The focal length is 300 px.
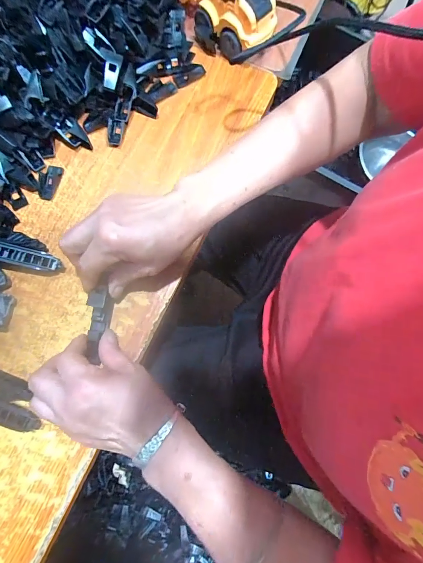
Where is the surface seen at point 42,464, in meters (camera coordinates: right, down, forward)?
(-0.166, 0.180, 0.296)

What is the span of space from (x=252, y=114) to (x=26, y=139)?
0.895ft

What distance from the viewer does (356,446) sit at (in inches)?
7.80

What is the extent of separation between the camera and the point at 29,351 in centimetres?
31.9

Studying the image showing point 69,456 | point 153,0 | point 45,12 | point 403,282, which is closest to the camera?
point 403,282

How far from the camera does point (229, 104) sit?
386mm

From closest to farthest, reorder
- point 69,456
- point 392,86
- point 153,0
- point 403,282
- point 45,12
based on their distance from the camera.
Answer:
1. point 403,282
2. point 392,86
3. point 69,456
4. point 45,12
5. point 153,0

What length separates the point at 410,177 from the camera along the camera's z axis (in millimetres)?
211

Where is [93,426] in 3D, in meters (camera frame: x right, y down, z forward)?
(-0.096, 0.118, 0.244)

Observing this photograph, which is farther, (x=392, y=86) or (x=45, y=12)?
(x=45, y=12)

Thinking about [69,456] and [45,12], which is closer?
[69,456]

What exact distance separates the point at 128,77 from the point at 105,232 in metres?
0.235

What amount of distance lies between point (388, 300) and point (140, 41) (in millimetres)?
401

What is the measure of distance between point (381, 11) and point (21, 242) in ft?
3.400

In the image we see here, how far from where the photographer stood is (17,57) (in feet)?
1.112

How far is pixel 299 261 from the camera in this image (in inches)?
14.06

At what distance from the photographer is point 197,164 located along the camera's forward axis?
36.4 centimetres

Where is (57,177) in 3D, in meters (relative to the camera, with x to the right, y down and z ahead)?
(-0.184, -0.125, 0.359)

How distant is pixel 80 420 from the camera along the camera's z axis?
0.243 meters

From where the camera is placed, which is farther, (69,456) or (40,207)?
(40,207)

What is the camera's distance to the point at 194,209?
272mm

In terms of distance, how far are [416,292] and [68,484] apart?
34.3 cm

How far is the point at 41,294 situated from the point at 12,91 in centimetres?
22.9
